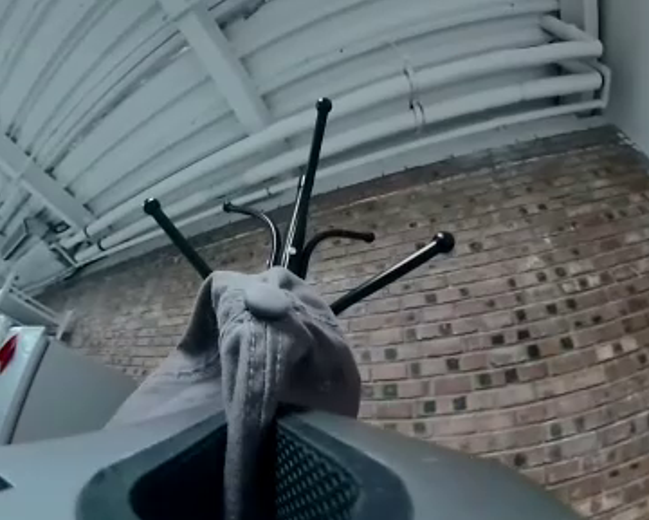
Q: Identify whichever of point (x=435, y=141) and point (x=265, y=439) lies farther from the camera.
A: point (x=435, y=141)
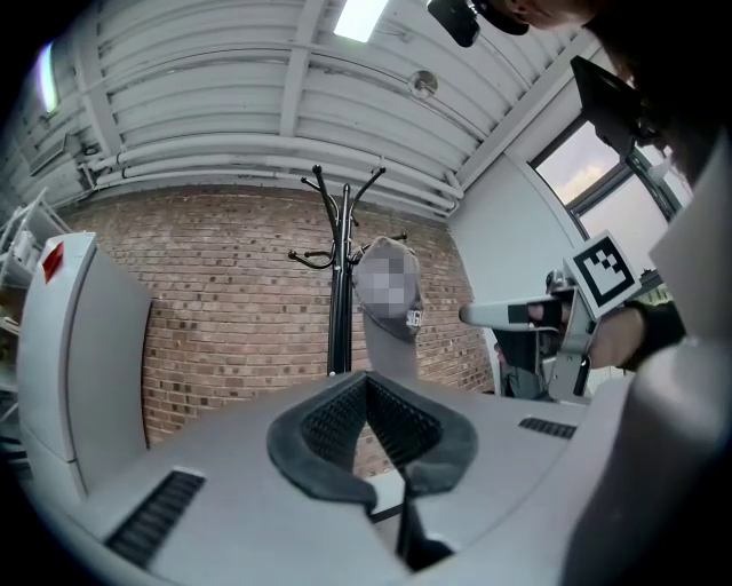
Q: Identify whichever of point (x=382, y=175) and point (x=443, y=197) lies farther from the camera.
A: point (x=443, y=197)
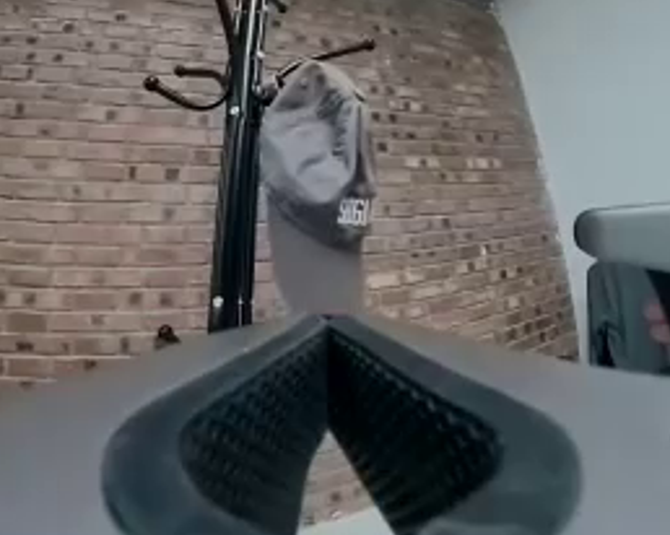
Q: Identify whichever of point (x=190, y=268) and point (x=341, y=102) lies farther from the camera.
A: point (x=190, y=268)
